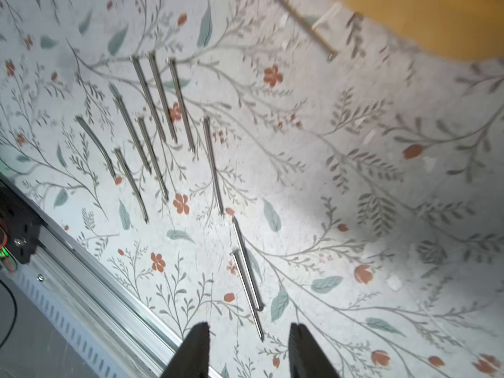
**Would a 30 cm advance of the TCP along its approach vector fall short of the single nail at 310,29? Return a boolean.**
False

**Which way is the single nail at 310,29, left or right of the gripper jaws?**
Right, no doubt.

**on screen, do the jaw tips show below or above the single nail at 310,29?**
The jaw tips appear below the single nail at 310,29 in the image.

